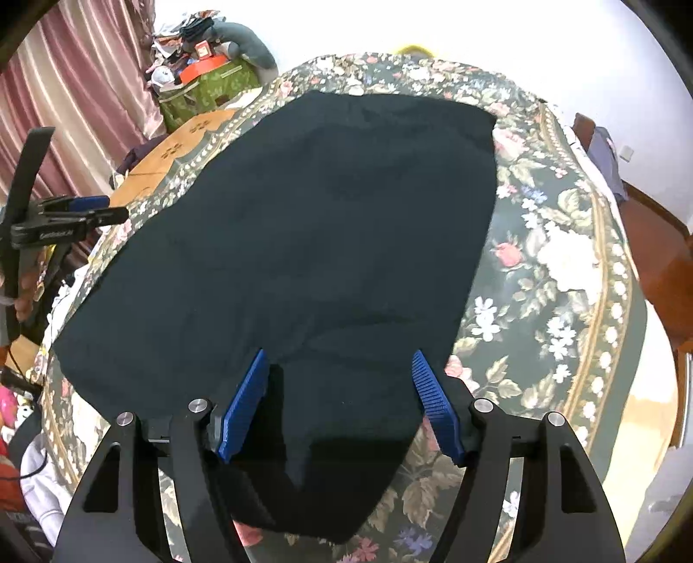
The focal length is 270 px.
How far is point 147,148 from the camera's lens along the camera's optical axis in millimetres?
744

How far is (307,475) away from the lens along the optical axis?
110 mm

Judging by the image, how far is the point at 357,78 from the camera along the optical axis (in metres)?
0.49

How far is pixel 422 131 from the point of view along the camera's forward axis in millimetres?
195

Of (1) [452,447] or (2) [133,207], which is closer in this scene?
(1) [452,447]

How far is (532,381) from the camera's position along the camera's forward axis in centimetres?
13.2

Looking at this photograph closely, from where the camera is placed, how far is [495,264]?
163 mm

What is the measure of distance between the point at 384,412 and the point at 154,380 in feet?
0.47

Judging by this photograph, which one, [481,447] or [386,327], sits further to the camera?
[386,327]

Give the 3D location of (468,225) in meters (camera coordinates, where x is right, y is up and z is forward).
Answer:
(0.087, 0.041, 0.160)

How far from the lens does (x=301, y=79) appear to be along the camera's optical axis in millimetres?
511

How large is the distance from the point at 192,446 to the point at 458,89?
0.65m

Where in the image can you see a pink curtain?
(77, 87)

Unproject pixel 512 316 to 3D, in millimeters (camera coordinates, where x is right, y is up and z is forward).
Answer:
(116, -19, 151)

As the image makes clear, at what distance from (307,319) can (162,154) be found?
822 millimetres

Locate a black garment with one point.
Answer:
(325, 217)

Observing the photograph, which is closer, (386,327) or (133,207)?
(386,327)

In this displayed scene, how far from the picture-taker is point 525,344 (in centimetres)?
14.2

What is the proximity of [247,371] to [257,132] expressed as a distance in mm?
266

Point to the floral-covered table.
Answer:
(541, 260)
